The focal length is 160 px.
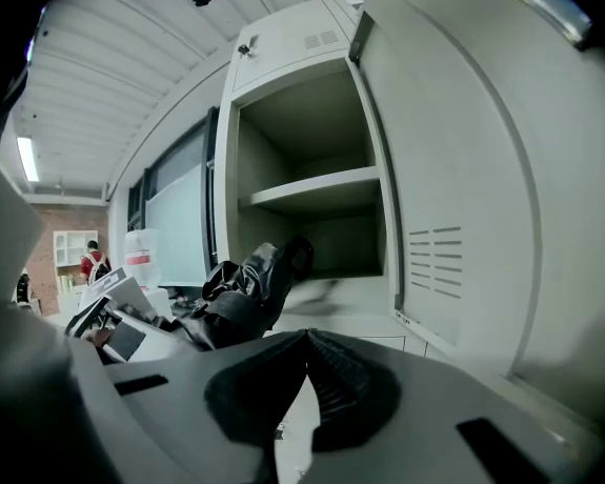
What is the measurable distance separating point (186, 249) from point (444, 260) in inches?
75.94

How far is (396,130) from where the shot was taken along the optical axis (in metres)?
0.145

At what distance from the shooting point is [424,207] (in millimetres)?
126

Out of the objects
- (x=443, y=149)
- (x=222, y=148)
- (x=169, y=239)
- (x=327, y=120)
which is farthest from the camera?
(x=169, y=239)

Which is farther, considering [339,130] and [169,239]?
[169,239]

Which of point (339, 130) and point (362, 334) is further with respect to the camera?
point (339, 130)

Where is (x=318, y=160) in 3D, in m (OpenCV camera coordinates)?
(0.060, -0.322, 0.587)

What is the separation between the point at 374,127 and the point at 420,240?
0.156 m

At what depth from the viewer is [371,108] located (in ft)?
0.564

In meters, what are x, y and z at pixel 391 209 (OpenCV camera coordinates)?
(0.105, -0.039, 0.170)

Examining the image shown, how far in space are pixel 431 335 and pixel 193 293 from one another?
6.402ft

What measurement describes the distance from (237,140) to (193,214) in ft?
4.954

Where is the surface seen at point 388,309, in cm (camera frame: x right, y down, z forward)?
(11.8, 9.3, 19.0)

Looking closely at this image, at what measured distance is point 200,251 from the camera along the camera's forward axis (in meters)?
1.388

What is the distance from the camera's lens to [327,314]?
213 millimetres

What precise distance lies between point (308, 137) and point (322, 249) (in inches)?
15.40

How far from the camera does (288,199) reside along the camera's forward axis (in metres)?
0.302

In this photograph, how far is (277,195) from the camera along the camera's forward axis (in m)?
0.280

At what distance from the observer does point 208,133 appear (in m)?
1.256

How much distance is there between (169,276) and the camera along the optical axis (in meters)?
1.678

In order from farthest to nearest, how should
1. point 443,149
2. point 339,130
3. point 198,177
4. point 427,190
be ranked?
point 198,177 → point 339,130 → point 427,190 → point 443,149

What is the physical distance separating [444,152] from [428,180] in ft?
0.099

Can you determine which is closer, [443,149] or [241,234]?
[443,149]
